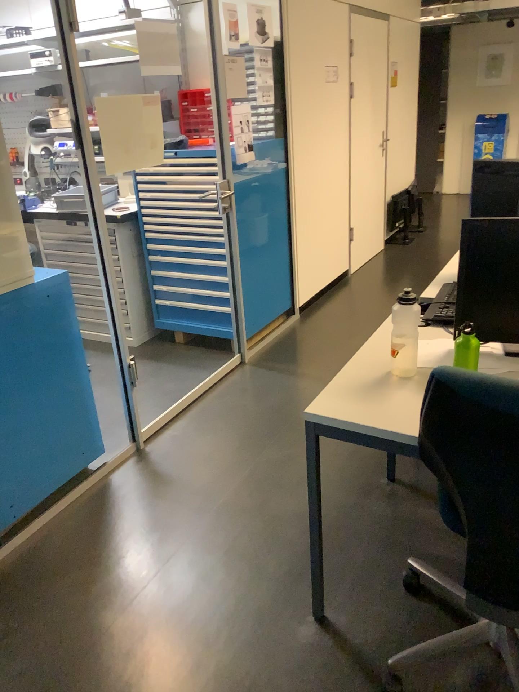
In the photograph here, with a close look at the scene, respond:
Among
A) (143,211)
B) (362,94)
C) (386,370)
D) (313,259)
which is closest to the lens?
(386,370)

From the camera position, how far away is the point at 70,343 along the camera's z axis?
7.65 feet

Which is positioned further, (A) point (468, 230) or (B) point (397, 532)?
(B) point (397, 532)

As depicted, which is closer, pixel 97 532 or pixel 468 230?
pixel 468 230

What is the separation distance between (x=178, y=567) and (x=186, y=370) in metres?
1.62

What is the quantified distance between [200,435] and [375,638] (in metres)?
1.36

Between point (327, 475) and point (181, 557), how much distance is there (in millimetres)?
686

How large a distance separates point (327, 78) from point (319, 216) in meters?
0.98

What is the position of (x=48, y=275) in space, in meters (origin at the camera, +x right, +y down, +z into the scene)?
(-0.82, -0.24, 2.23)

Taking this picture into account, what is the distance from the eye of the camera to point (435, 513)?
2.13 metres

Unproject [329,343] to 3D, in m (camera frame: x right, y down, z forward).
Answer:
(0.47, 0.03, 3.74)

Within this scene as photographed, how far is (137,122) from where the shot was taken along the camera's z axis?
8.09 feet

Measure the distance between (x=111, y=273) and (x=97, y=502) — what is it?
180cm

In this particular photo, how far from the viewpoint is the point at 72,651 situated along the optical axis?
172 cm

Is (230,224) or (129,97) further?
(230,224)

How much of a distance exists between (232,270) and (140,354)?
90 centimetres

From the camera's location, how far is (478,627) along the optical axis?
152 centimetres

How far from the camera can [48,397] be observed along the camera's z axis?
226cm

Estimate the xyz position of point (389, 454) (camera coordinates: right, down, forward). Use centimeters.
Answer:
(51, 45, 225)

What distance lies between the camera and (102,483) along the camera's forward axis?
2480 millimetres

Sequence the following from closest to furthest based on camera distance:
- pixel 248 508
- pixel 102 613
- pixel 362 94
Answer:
1. pixel 102 613
2. pixel 248 508
3. pixel 362 94

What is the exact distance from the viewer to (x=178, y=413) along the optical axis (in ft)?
9.88

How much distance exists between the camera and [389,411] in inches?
58.2
